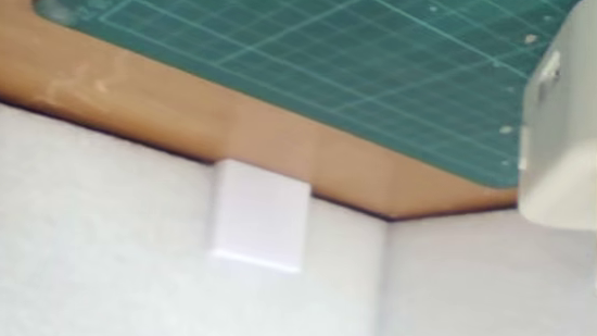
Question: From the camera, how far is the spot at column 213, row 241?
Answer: 54.2 cm

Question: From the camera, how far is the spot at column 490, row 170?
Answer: 49.5 cm

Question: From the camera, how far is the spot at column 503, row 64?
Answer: 35.9 cm

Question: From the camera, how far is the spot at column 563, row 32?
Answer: 31.6 cm

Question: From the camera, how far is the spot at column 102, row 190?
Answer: 50.2 cm

